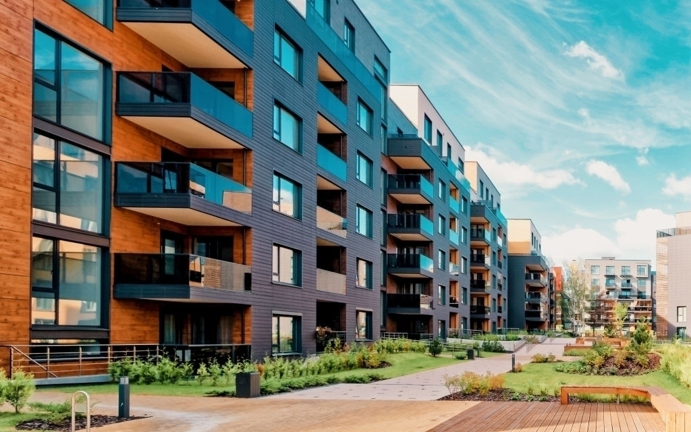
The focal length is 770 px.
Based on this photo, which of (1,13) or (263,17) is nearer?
(1,13)

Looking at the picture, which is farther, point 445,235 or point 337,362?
point 445,235

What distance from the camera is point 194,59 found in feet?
91.3

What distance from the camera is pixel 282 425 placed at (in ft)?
43.9

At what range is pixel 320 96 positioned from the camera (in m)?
35.5

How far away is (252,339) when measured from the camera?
28188 millimetres

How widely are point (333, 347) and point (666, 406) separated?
24524 mm

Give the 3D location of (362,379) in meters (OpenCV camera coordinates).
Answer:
(0.54, 5.07, 24.11)

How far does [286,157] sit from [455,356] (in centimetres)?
1558

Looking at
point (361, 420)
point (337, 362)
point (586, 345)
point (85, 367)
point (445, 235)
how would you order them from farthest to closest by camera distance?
point (445, 235)
point (586, 345)
point (337, 362)
point (85, 367)
point (361, 420)

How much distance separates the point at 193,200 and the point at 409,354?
18447 mm

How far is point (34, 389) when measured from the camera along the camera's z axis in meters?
14.5

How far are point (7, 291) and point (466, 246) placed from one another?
57855 mm

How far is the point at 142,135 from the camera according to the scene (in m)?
25.2

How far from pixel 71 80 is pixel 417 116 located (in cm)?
3957

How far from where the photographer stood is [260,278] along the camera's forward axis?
29.1m

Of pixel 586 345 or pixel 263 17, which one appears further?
pixel 586 345

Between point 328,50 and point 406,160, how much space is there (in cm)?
1916

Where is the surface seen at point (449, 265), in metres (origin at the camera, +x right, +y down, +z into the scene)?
(8.55, 4.10, 63.97)

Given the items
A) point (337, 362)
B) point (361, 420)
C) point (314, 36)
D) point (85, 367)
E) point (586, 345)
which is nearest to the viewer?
point (361, 420)

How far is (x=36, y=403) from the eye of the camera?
48.0 ft

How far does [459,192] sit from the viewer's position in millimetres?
69188

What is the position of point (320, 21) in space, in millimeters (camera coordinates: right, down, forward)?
(-1171, -8977, 35844)
